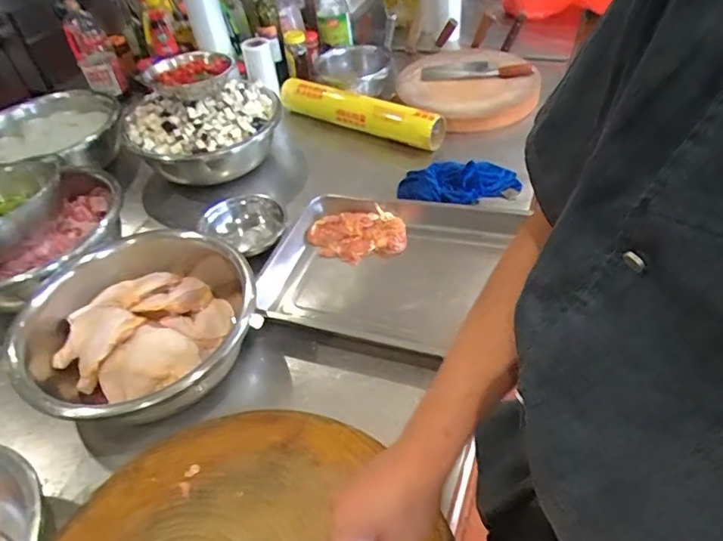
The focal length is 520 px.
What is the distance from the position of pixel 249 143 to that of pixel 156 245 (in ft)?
1.091

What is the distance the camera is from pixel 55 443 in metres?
0.796

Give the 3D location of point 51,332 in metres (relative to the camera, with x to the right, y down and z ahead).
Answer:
(-0.531, 0.106, 0.894)

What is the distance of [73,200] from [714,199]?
1.149 metres

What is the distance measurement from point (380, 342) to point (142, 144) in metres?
0.725

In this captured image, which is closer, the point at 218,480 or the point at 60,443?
the point at 218,480

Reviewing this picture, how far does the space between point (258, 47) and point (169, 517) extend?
1129mm

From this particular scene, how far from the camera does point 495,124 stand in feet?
4.220

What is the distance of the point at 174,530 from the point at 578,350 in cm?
50.5

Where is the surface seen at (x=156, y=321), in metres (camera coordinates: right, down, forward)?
(-0.330, 0.082, 0.840)

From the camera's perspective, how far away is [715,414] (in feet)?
0.686

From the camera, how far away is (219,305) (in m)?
0.926

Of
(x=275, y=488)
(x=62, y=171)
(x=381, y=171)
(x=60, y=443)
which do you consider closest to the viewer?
(x=275, y=488)

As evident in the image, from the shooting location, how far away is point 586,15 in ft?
5.248

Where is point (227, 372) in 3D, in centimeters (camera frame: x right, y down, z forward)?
(-21.2, 16.1, 82.5)

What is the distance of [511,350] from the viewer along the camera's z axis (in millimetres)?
444

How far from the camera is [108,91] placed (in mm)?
1664

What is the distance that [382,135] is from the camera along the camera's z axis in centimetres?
126.2

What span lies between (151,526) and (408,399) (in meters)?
0.370

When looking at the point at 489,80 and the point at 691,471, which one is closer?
the point at 691,471

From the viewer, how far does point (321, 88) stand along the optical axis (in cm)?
138.1

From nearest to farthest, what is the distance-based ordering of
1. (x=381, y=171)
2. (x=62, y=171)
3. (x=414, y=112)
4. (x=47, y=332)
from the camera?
1. (x=47, y=332)
2. (x=62, y=171)
3. (x=414, y=112)
4. (x=381, y=171)
